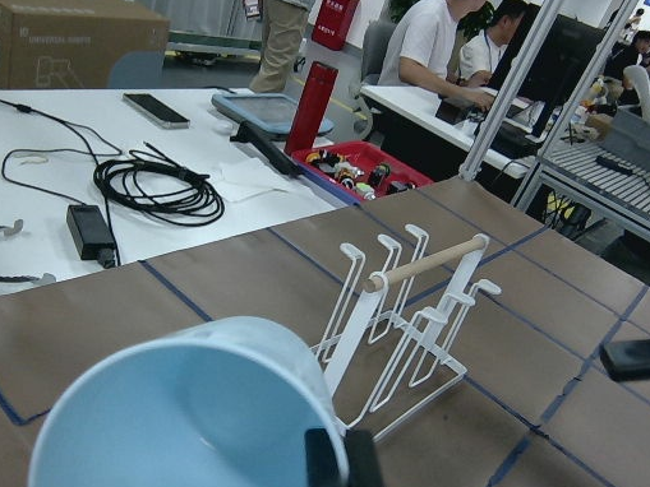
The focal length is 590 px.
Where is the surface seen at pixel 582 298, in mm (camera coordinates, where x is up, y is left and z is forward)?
(-104, -480, 1117)

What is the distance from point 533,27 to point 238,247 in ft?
2.474

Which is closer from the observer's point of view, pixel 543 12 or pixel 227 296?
pixel 227 296

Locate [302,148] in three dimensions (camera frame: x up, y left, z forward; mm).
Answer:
(225, 55, 1398)

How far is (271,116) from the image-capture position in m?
1.545

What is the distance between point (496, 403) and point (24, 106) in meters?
1.057

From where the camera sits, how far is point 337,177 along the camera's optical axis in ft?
4.451

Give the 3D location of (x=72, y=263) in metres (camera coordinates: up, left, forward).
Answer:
(-0.028, 0.355, 0.817)

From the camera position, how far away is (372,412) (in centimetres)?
65.1

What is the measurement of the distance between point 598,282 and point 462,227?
0.291 metres

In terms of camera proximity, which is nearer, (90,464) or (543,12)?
(90,464)

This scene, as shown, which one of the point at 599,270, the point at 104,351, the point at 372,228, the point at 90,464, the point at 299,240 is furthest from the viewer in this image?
the point at 599,270

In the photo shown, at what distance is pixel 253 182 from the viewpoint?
1248 mm

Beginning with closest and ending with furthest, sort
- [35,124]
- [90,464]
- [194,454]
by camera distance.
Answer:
[90,464]
[194,454]
[35,124]

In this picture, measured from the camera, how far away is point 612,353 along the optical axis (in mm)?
389

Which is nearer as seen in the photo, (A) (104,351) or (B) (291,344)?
(B) (291,344)

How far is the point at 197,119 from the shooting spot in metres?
1.465

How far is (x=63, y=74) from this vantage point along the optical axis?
8.927 ft

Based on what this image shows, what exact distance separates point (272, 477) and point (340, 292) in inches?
25.61

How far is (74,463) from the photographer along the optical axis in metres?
0.159

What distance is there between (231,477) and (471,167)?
4.148 ft

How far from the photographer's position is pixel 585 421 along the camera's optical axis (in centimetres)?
77.8

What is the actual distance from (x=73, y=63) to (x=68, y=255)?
7.369 feet
